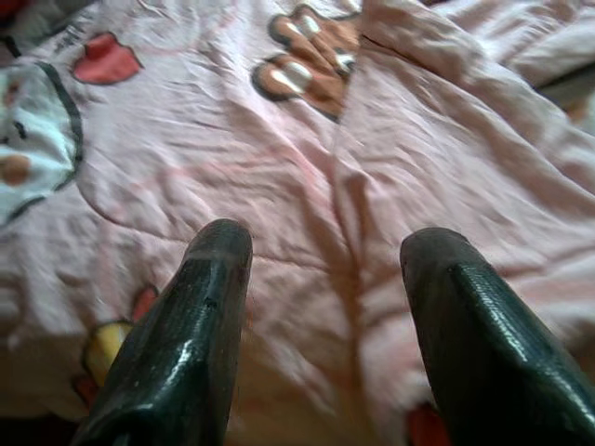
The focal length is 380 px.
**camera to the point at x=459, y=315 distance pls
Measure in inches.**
2.6 in, roughly.

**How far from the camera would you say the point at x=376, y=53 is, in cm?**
Estimated at 34.0 cm.

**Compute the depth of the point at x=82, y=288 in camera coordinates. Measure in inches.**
10.2 in.

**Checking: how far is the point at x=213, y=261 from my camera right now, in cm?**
Roughly 7.4 cm from the viewpoint.

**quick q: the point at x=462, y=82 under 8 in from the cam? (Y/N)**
N.

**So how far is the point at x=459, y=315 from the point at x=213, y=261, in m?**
I'd say 0.047 m.

